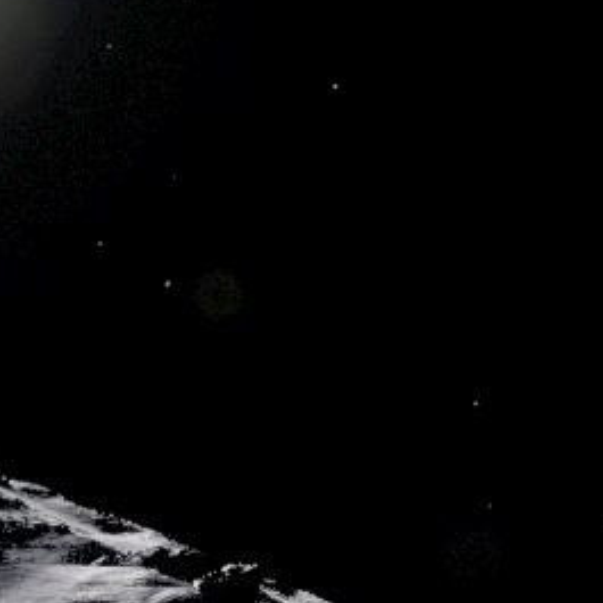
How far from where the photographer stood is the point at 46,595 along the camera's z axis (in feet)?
138

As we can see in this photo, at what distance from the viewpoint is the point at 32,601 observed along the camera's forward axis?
40.9 meters

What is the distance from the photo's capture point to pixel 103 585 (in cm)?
4442

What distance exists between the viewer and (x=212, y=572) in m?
50.6

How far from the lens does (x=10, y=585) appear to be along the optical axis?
43.5 meters

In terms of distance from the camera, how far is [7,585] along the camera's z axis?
143 ft
